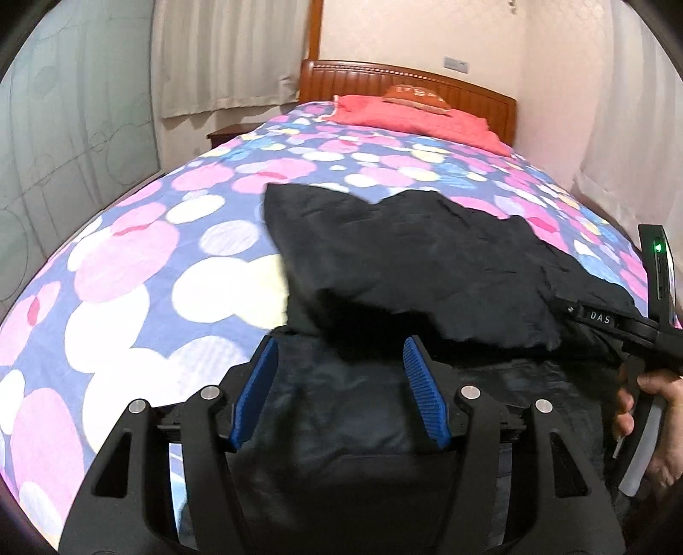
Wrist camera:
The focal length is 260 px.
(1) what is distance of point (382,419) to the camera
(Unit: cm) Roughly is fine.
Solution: 13 centimeters
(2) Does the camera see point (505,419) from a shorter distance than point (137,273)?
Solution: Yep
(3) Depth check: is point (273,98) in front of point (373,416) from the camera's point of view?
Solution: Nope
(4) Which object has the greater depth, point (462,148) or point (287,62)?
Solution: Point (287,62)
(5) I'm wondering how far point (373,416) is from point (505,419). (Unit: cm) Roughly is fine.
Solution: 8 centimeters
